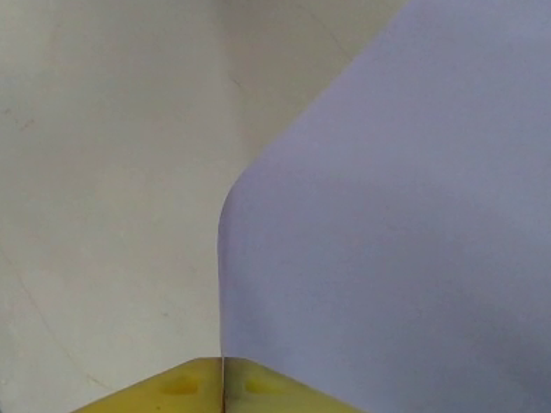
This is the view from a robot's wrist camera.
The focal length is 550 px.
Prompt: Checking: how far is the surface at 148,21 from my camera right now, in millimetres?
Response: Approximately 155 millimetres

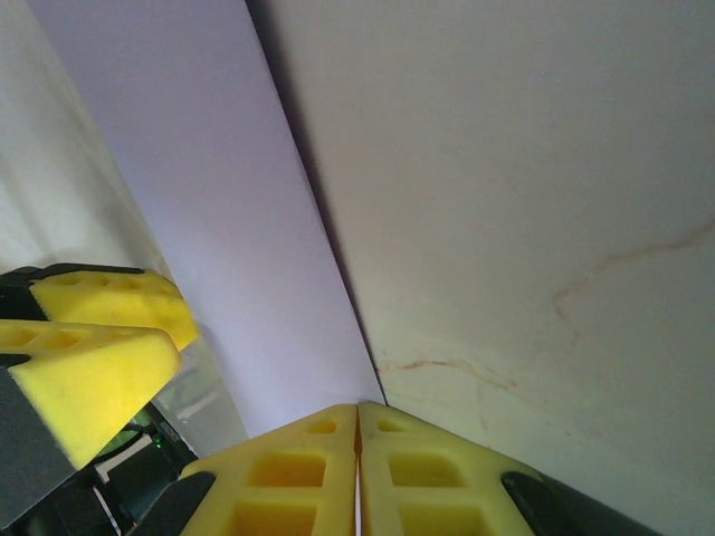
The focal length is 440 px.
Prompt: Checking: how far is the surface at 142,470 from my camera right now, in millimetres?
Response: Approximately 421 millimetres

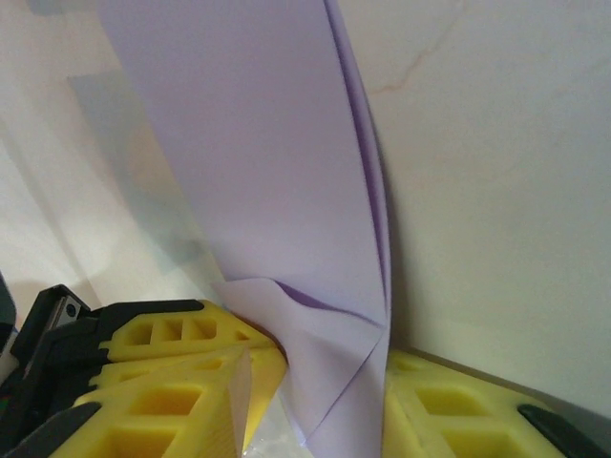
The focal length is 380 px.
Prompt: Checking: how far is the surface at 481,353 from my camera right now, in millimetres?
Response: Approximately 75 millimetres

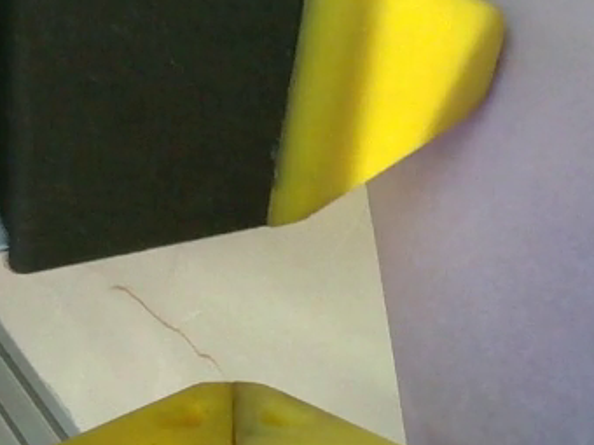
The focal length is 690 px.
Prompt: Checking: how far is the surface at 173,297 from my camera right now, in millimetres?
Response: Approximately 169 millimetres

